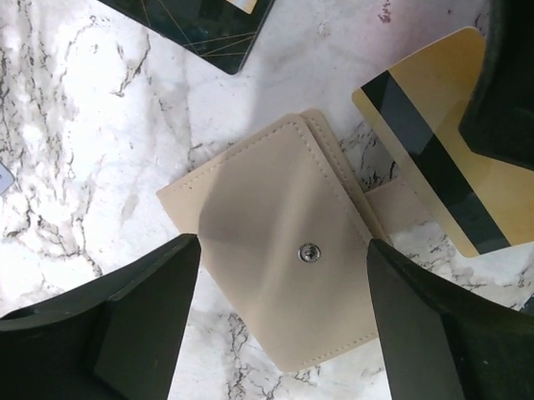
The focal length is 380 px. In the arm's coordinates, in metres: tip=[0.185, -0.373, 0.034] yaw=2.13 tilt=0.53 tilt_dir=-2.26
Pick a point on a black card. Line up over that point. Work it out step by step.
Black card: at (210, 8)
Going straight down, the gripper lands at: (283, 239)
Error right in the image: about -0.029 m
Error up in the image: about 0.086 m
Image right, in the arm's axes = (cos(yaw), sin(yaw)) = (cos(2.13), sin(2.13)) = (-0.531, 0.848)
Image up, in the arm's axes = (-sin(yaw), cos(yaw)) = (-0.848, -0.531)
Move = error right * image right + error up * image up = -0.029 * (-0.531, 0.848) + 0.086 * (-0.848, -0.531) = (-0.058, -0.070) m
Target = tip + move = (0.185, -0.373) + (-0.058, -0.070) = (0.127, -0.443) m
Distance to move = sqrt((-0.058)^2 + (-0.070)^2) = 0.091 m
Lined up before the move (within 0.02 m)? 0.091 >= 0.02, so no
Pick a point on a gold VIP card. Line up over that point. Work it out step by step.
Gold VIP card: at (491, 204)
Going straight down, the gripper lands at: (283, 239)
Error right in the image: about 0.078 m
Error up in the image: about 0.019 m
Image right, in the arm's axes = (cos(yaw), sin(yaw)) = (cos(2.13), sin(2.13)) = (-0.531, 0.848)
Image up, in the arm's axes = (-sin(yaw), cos(yaw)) = (-0.848, -0.531)
Move = error right * image right + error up * image up = 0.078 * (-0.531, 0.848) + 0.019 * (-0.848, -0.531) = (-0.058, 0.056) m
Target = tip + move = (0.185, -0.373) + (-0.058, 0.056) = (0.127, -0.317) m
Distance to move = sqrt((-0.058)^2 + 0.056^2) = 0.081 m
Lined up before the move (within 0.02 m)? 0.081 >= 0.02, so no
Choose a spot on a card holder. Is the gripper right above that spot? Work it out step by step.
Card holder: at (278, 204)
Going straight down, the gripper lands at: (283, 239)
Error right in the image: about -0.002 m
Error up in the image: about 0.015 m
Image right, in the arm's axes = (cos(yaw), sin(yaw)) = (cos(2.13), sin(2.13)) = (-0.531, 0.848)
Image up, in the arm's axes = (-sin(yaw), cos(yaw)) = (-0.848, -0.531)
Move = error right * image right + error up * image up = -0.002 * (-0.531, 0.848) + 0.015 * (-0.848, -0.531) = (-0.012, -0.010) m
Target = tip + move = (0.185, -0.373) + (-0.012, -0.010) = (0.173, -0.383) m
Distance to move = sqrt((-0.012)^2 + (-0.010)^2) = 0.016 m
Lined up (within 0.02 m)? 0.016 < 0.02, so yes
